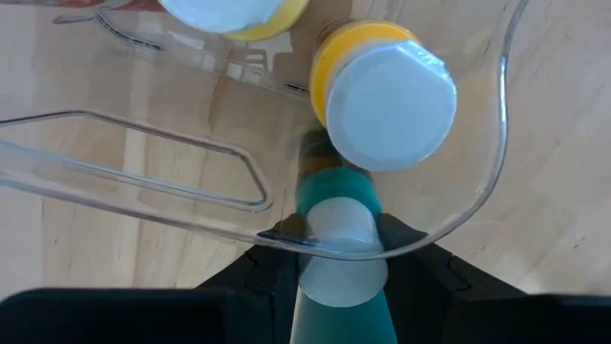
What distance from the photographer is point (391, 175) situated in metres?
0.18

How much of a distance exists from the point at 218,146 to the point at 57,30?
0.09 m

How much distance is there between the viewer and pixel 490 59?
15.4cm

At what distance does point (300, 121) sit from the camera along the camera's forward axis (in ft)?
0.56

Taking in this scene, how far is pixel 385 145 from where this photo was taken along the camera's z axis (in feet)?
0.22

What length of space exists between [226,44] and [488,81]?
0.14 metres

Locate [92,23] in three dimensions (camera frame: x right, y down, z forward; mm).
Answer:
(-105, -74, 149)

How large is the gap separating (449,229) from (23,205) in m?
0.28

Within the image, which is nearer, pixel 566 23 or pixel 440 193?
pixel 566 23

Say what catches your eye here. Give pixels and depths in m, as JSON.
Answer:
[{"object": "green bottle", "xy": [339, 244], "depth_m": 0.084}]

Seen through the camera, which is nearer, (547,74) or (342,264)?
(342,264)

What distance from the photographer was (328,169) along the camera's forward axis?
117 mm

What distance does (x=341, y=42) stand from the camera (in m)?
0.08

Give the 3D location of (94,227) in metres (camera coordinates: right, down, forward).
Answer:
(-0.143, 0.035, 0.205)

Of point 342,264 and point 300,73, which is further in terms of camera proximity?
point 300,73

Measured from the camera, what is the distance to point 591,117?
6.53 inches

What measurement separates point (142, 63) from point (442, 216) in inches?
7.63

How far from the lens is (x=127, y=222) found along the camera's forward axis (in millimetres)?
202
